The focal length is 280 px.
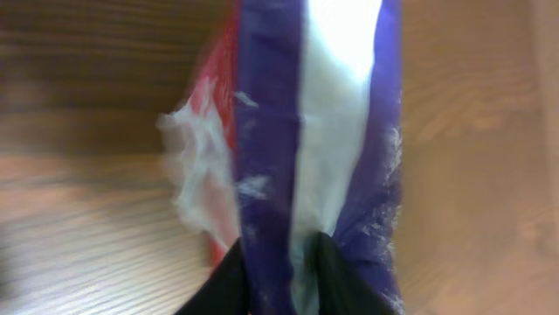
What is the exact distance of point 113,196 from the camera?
0.155 metres

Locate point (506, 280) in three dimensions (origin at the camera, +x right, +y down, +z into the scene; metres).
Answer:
(0.330, 0.178, 0.403)

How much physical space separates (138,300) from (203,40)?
0.163m

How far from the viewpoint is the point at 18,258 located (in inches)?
5.23

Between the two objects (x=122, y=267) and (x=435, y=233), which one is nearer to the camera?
(x=122, y=267)

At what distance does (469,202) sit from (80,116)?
16.53 inches

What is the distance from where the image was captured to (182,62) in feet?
0.588

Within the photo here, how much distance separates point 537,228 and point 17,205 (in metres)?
0.673

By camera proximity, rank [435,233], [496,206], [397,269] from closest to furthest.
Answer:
[397,269]
[435,233]
[496,206]

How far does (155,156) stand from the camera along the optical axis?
0.550 ft

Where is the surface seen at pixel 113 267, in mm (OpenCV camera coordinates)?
(-89, 60, 152)

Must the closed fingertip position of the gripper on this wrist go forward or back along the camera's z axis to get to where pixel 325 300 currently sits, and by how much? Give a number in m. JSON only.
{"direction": "back", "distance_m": 0.032}

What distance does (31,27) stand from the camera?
14.0 centimetres

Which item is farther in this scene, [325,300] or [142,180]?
[142,180]

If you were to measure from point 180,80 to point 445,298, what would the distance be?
35.6 cm

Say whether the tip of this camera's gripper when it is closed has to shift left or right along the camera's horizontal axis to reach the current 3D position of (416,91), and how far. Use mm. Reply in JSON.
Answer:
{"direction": "right", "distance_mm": 156}

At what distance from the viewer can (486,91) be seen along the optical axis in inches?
16.22

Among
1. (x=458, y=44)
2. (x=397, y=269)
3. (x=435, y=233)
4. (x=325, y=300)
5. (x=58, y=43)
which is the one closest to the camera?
(x=325, y=300)

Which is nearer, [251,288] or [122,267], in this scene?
[251,288]

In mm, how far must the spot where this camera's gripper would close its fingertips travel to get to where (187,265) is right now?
101

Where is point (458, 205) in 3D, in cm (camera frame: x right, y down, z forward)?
(22.6, 6.0, 34.9)

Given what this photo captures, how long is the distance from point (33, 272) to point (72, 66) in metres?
0.105

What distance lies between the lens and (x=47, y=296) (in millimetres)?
137

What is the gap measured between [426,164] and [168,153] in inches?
10.84

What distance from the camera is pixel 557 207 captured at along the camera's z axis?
0.540 metres

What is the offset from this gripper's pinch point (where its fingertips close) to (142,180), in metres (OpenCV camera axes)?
(-0.077, -0.021, 0.068)

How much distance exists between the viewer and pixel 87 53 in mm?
152
